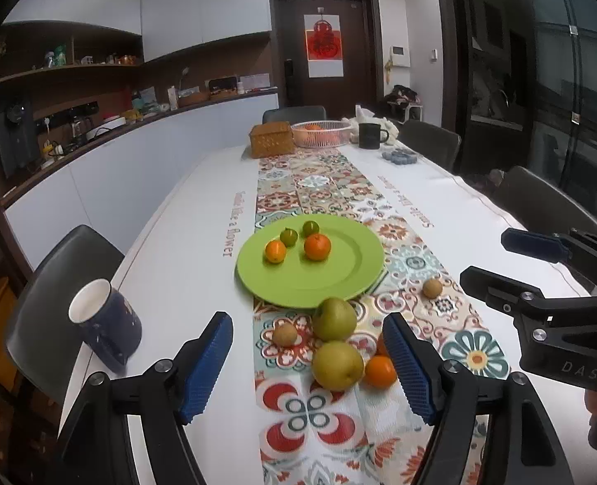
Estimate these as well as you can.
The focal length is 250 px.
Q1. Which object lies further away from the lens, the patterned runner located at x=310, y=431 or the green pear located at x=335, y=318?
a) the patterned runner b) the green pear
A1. b

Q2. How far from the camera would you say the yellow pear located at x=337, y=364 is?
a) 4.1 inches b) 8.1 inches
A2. b

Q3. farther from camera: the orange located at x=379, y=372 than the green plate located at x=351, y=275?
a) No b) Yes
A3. a

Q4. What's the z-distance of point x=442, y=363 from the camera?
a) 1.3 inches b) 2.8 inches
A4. b

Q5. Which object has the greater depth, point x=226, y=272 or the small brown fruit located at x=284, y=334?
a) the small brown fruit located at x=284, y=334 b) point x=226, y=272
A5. b

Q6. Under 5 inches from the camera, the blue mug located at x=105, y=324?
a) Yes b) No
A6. b

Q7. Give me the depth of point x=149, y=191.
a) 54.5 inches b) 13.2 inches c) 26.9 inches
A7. a

